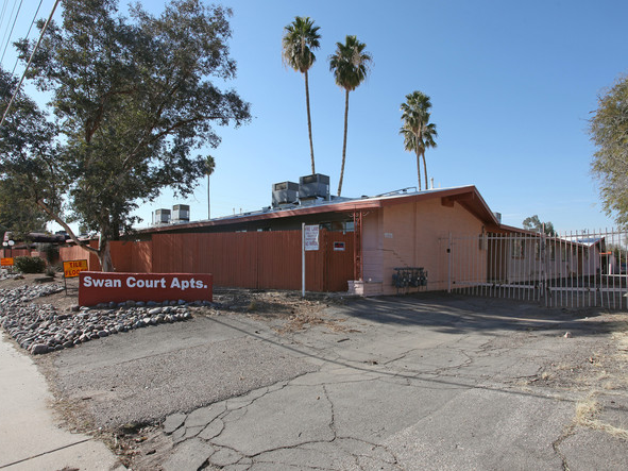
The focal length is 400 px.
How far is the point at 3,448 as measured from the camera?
3.67 metres

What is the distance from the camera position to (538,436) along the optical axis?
366 centimetres

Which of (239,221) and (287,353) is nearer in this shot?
(287,353)

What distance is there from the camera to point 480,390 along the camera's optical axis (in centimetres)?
487

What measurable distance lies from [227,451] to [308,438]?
0.76 metres

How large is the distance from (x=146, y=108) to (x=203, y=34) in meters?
3.61

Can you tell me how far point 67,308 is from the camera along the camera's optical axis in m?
10.6

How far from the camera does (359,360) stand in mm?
6380

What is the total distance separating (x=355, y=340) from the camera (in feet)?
25.2

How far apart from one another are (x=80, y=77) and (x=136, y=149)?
3.00m

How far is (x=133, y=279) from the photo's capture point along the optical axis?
34.4ft

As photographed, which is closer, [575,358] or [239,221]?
[575,358]

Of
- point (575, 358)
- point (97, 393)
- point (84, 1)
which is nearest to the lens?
point (97, 393)

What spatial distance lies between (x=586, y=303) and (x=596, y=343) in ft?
21.4

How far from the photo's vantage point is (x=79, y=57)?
13608mm

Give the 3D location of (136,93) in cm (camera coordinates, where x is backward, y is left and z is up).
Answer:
(-1494, 675, 541)

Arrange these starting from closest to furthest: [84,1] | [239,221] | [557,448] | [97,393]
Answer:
1. [557,448]
2. [97,393]
3. [84,1]
4. [239,221]

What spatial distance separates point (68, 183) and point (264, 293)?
8890 millimetres

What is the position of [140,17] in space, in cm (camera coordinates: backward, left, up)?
(-1485, 654, 822)

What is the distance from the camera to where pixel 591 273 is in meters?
32.4

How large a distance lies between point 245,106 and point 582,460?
16209 mm

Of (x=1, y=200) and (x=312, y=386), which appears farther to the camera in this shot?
(x=1, y=200)

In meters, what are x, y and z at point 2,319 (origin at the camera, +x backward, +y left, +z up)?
(-10.40, 8.31, -2.24)
